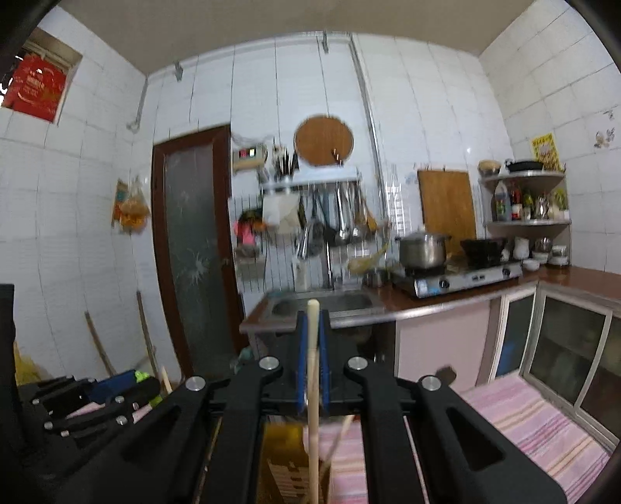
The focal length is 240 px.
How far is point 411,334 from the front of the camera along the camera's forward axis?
0.902m

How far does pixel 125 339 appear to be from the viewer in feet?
4.040

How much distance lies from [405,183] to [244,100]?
123.5 centimetres

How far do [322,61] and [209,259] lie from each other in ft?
5.423

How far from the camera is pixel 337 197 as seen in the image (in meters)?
1.351

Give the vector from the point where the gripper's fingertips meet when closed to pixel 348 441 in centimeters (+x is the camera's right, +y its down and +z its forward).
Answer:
(5.6, 25.4, 15.6)

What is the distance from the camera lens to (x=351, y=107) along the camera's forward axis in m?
1.372

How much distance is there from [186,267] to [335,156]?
1.229m

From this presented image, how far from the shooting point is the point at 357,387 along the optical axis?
7.0cm

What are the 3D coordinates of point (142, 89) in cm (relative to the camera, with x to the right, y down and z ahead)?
(-147.9, -144.4, 130.1)

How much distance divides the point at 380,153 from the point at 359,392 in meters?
1.551

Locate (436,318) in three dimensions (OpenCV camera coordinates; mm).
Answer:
(541, 276, 911)

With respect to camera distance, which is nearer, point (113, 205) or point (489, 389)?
point (489, 389)

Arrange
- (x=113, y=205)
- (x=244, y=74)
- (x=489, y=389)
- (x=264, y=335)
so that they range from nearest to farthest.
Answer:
1. (x=489, y=389)
2. (x=264, y=335)
3. (x=113, y=205)
4. (x=244, y=74)

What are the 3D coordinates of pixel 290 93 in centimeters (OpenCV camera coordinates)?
(-14.7, -110.5, 136.3)

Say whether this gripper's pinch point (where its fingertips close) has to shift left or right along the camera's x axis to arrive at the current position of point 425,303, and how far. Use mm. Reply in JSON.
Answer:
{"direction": "right", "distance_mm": 478}

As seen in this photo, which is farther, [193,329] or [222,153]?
[193,329]

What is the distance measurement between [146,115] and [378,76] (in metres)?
1.859

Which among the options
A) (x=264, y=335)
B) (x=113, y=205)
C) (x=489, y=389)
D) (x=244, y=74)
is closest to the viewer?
(x=489, y=389)

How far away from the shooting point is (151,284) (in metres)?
1.487

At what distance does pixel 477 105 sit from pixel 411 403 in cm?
228.3

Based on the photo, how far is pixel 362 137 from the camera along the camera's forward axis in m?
1.387

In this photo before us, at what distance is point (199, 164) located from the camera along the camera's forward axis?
1.423 meters

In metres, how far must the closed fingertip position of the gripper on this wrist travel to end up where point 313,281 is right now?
1.295

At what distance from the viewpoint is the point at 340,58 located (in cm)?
133.5

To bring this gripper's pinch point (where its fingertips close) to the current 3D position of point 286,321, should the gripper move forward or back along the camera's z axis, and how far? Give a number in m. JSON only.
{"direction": "forward", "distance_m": 0.773}
